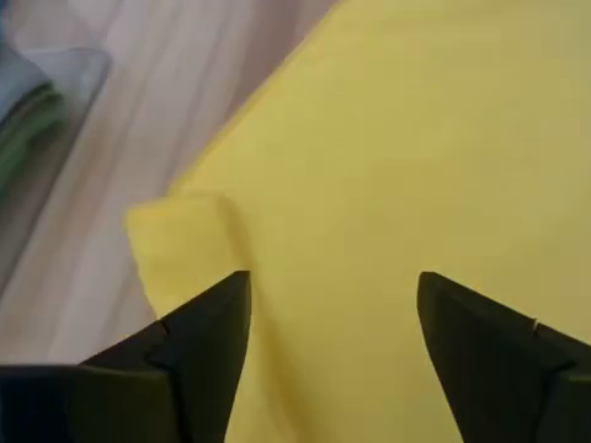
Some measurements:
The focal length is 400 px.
<question>From the camera's point of view, how much farther is the surface at (x=216, y=76) than the surface at (x=318, y=350)? (in cm) Number only.</question>
<answer>8.0</answer>
<question>How much is the distance from the surface at (x=318, y=350) to the surface at (x=441, y=288)? (in cm) Number only.</question>
<answer>7.4</answer>
<question>checking depth order, the surface at (x=528, y=57) or the surface at (x=382, y=335) nearer the camera?</question>
<answer>surface at (x=382, y=335)</answer>
<question>Need depth of the surface at (x=441, y=288) from the camera. (in cm) Number only.</question>
<answer>9.1</answer>
<question>Depth estimate for the surface at (x=379, y=342), please. (in cm) Number only.</question>
<answer>14.7</answer>
